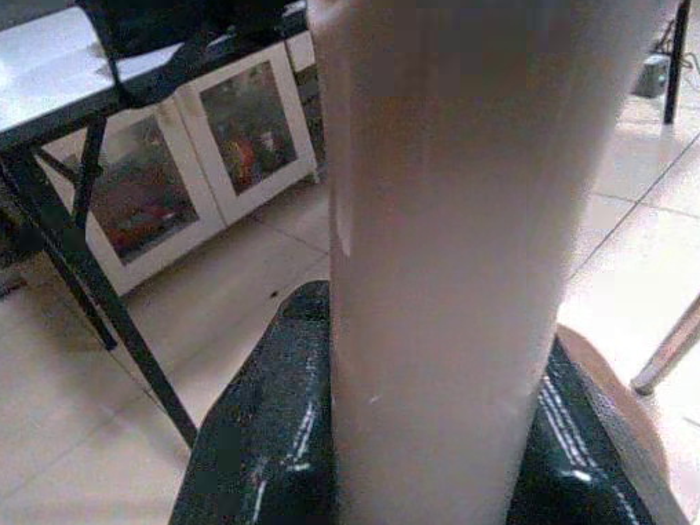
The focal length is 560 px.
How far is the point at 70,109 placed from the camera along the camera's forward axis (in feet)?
1.665

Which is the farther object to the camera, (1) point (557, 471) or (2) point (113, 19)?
(2) point (113, 19)

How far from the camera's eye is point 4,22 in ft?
3.125

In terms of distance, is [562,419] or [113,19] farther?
[113,19]

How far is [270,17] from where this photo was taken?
0.559 metres

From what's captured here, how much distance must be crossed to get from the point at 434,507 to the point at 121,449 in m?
1.028

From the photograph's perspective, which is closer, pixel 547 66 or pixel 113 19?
pixel 547 66

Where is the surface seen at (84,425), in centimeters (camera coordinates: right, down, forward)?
(-47.7, 29.2, 101.4)

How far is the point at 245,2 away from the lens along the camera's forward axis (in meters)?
0.538

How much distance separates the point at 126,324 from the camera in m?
0.689

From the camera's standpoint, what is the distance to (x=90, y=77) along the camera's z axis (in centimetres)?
55.2

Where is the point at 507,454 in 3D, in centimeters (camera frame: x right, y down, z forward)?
(1.6, 2.0, 5.8)

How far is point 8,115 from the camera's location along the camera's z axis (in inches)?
20.12

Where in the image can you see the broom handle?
(447, 196)

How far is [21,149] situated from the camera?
0.515m

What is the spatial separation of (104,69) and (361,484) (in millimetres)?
604
